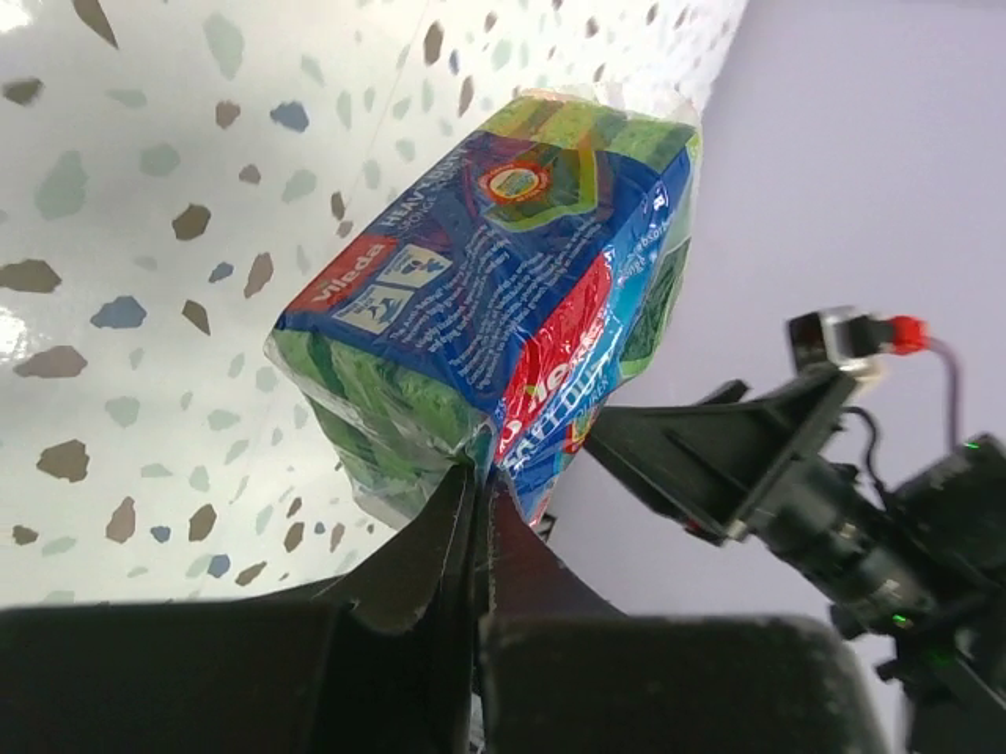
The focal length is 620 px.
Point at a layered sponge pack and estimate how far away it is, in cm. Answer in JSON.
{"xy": [473, 330], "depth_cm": 13.0}
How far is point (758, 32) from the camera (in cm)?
76.7
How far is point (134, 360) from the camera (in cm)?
22.6
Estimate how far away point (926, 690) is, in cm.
30.9
